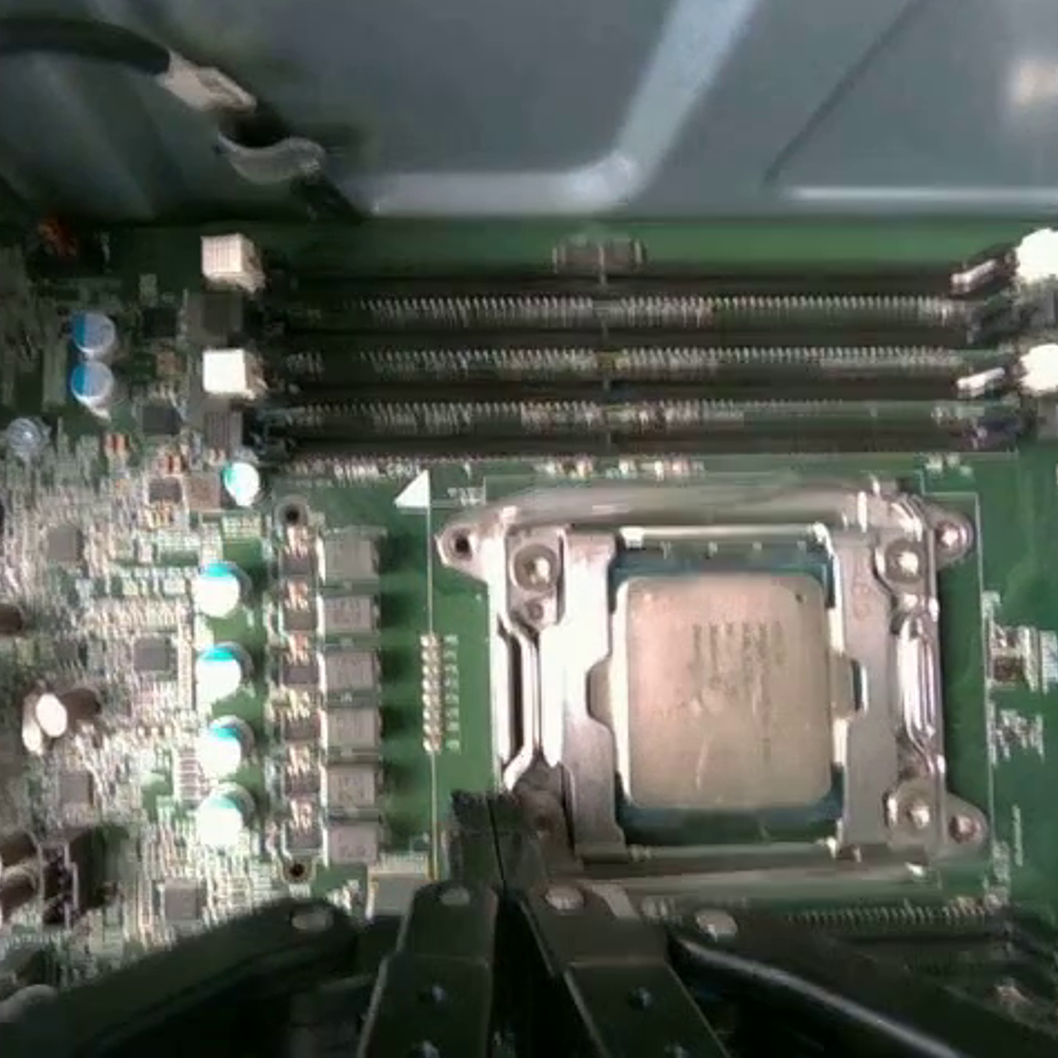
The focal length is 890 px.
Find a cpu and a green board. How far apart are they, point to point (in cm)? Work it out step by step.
Cpu: pixel (729, 682), depth ≈ 16.3 cm
Green board: pixel (141, 635), depth ≈ 16.8 cm
Difference in the image plane ≈ 11.1 cm
Depth difference = 16.8 - 16.3 = 0.5 cm
Total distance = √(difference in the image plane² + depth difference²) = √(11.1² + 0.5²) = 11.1 cm
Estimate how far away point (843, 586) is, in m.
0.17
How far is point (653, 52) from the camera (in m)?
0.13
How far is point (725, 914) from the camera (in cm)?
10.2
